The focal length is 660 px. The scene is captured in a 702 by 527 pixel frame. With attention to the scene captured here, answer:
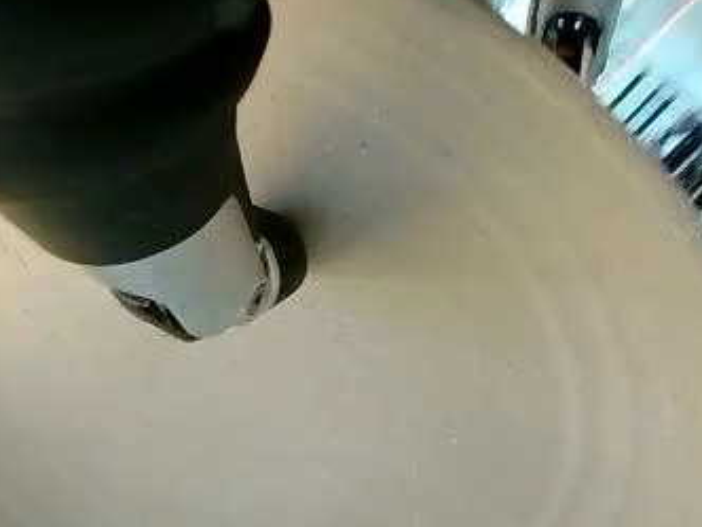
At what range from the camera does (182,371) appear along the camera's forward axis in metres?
0.148

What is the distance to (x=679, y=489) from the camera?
117 millimetres

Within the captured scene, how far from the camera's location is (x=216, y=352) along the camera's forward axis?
143 mm

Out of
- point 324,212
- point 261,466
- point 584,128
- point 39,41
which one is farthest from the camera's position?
point 261,466

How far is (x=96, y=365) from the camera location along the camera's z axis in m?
0.153

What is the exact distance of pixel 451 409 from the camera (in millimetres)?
133

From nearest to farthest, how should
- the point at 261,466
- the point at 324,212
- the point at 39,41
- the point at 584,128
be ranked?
1. the point at 39,41
2. the point at 584,128
3. the point at 324,212
4. the point at 261,466

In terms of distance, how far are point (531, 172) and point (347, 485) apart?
0.092 meters

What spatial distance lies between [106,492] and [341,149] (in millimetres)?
114

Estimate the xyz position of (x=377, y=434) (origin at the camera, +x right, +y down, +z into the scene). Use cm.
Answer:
(0.6, 3.6, 14.3)

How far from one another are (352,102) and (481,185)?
22 mm

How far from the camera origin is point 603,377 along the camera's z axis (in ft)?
0.375

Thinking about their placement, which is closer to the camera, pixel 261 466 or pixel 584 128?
pixel 584 128

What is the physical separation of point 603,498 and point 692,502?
16 millimetres

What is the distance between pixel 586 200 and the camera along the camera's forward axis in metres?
0.089

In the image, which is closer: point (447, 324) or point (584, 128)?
point (584, 128)

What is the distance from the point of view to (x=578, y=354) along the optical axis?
114 mm

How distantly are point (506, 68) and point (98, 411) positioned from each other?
12.5 cm

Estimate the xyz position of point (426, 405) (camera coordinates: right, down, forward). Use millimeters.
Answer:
(15, 28, 135)

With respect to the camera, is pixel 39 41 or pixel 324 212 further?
pixel 324 212

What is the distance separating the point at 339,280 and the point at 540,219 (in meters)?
0.041

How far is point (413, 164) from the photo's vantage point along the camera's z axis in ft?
0.325

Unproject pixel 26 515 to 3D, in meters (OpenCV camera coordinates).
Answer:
(-0.081, 0.062, 0.171)
